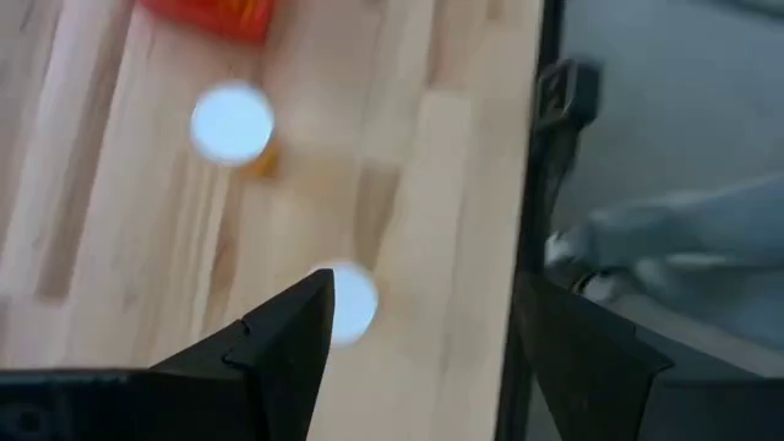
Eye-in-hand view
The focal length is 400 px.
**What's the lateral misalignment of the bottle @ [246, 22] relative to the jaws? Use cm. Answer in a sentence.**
The arm's lateral step to align the jaws with the bottle @ [246, 22] is 10.3 centimeters left.

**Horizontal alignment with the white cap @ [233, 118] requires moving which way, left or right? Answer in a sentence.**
To center on the white cap @ [233, 118], the arm must translate left.

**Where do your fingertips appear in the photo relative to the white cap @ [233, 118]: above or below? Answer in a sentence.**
The fingertips appear below the white cap @ [233, 118] in the photo.

